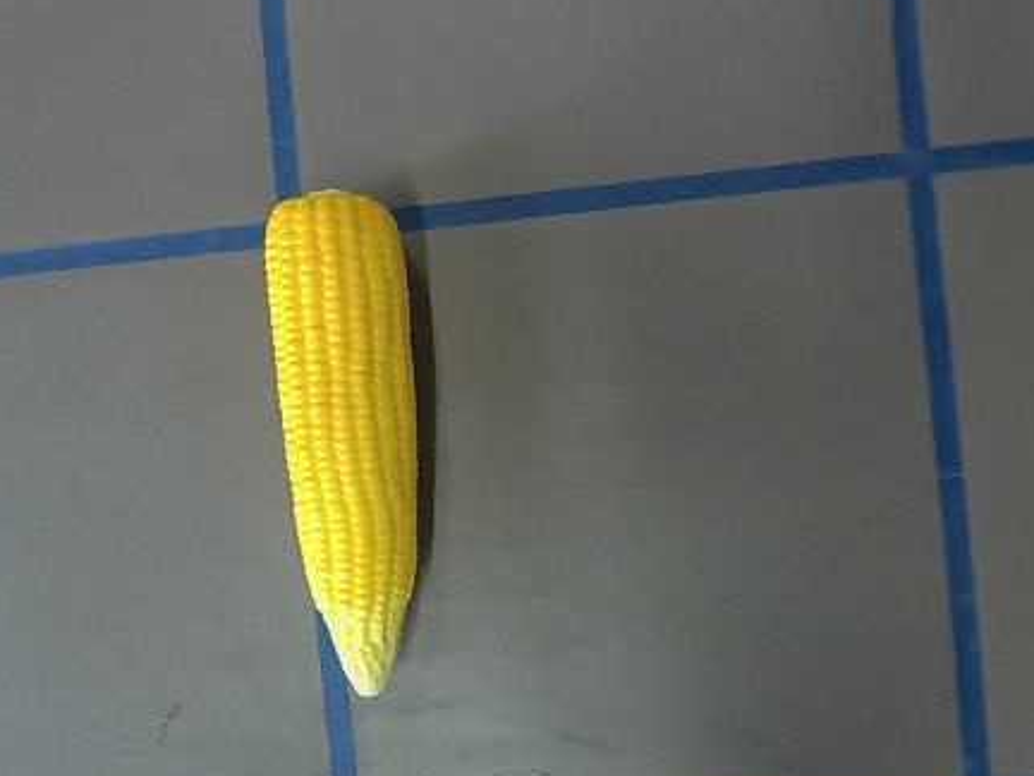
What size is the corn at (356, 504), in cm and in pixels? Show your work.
Real span ≈ 18.2 cm
Opposite edges: (328, 191), (374, 692)
Span in pixels = √((374 - 328)² + (692 - 191)²) = 503 px
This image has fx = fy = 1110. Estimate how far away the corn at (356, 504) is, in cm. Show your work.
Depth = focal length · real span / span in pixels = 1110 · 18.2 / 503 = 40.2 cm
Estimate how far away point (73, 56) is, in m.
0.439
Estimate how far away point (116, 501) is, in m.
0.442
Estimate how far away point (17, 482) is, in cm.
44.5
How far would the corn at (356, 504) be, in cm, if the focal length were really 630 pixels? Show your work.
Depth = focal length · real span / span in pixels = 630 · 18.2 / 503 = 22.8 cm
